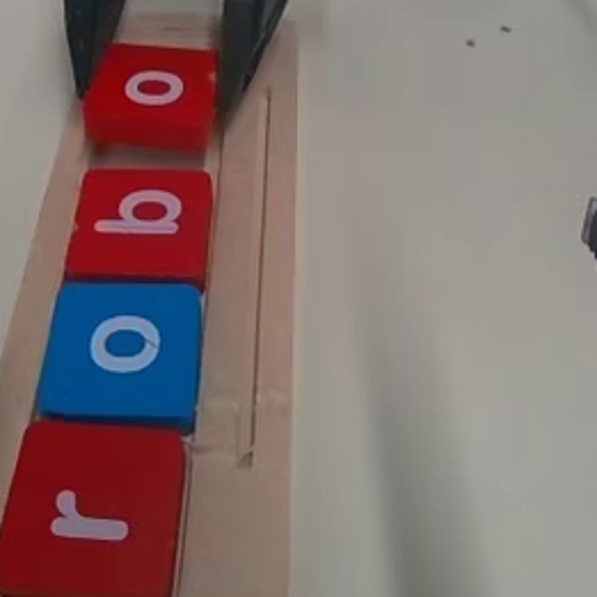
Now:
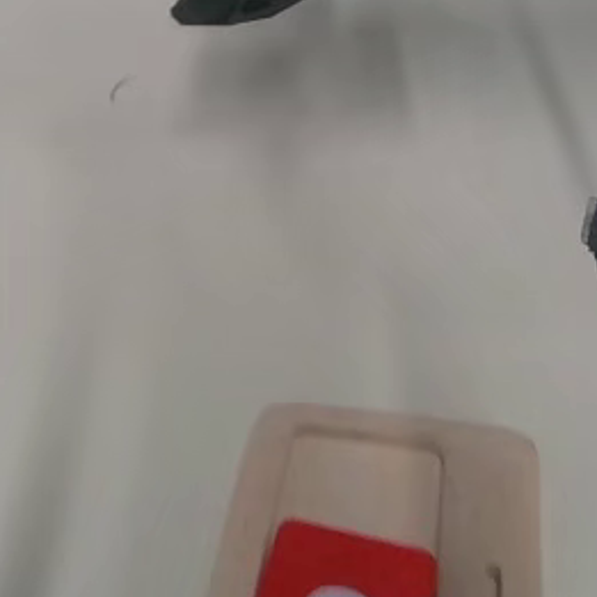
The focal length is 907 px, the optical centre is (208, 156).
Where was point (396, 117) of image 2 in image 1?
out of view
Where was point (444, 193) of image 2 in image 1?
out of view
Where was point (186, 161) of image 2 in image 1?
out of view
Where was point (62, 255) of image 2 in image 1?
out of view
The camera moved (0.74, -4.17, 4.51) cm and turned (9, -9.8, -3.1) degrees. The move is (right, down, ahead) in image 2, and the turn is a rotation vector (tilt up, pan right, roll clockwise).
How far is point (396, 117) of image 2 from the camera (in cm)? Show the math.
Match in image 1: out of view, so can't triangulate
Depth ~ 29.7 cm
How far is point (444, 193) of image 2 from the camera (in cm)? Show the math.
Match in image 1: out of view, so can't triangulate
Depth ~ 26.4 cm
